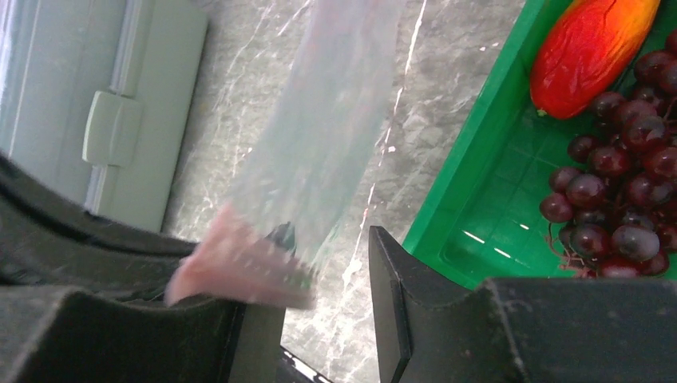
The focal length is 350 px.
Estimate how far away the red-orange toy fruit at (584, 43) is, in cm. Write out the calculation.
True span ≈ 5.4 cm
Endpoints: (556, 22), (621, 71)
Span in the image = sqrt((621 - 556)^2 + (71 - 22)^2) = 81 px
Depth = focal length * true span / span in the image = 350 * 5.4 / 81 = 23.3 cm
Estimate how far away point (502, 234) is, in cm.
28.8
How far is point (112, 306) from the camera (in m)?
0.039
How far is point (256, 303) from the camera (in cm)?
8.8
